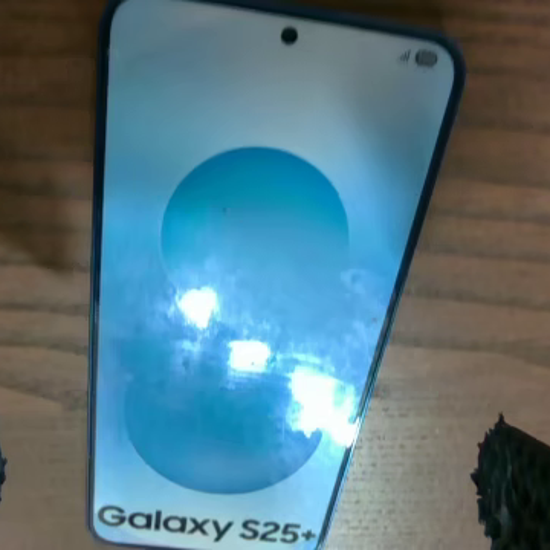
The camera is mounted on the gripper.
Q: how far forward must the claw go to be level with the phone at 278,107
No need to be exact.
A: 4 centimeters.
